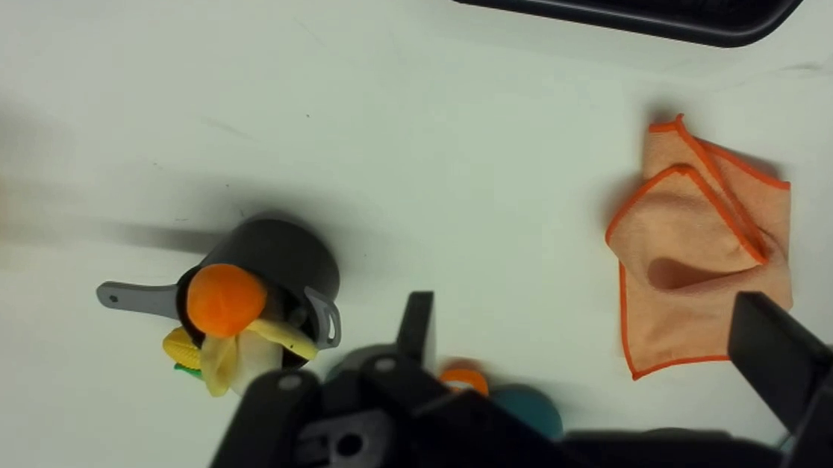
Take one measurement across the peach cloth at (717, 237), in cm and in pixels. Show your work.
Actual size: about 14.6 cm
Endpoints: (616, 253), (788, 226)
Size in pixels = sqrt((788 - 616)^2 + (253 - 226)^2) = 174 px
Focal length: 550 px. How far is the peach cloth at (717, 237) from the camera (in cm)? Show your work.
Distance = focal length * actual size / size in pixels = 550 * 14.6 / 174 = 46.1 cm
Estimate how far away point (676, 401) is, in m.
0.60
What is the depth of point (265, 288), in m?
0.41
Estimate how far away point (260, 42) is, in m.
0.40
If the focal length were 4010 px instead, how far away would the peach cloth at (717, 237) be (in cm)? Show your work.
Distance = focal length * actual size / size in pixels = 4010 * 14.6 / 174 = 336.5 cm
